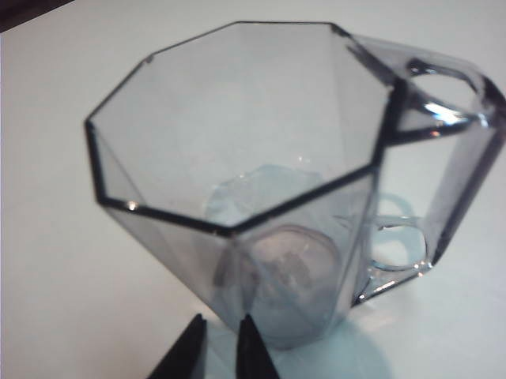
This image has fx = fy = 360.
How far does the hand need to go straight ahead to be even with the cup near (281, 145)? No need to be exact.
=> 6 inches
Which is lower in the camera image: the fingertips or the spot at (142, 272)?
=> the fingertips
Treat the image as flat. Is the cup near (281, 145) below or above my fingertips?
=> above
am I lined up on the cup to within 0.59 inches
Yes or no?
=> no
